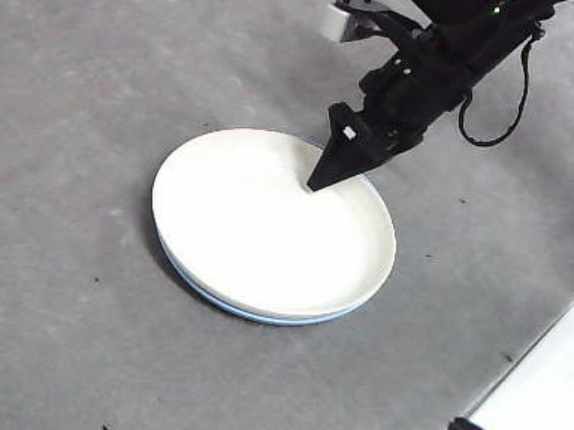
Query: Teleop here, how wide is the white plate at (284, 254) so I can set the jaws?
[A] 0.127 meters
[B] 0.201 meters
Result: [B] 0.201 meters
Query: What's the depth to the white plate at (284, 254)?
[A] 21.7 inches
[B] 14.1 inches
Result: [A] 21.7 inches
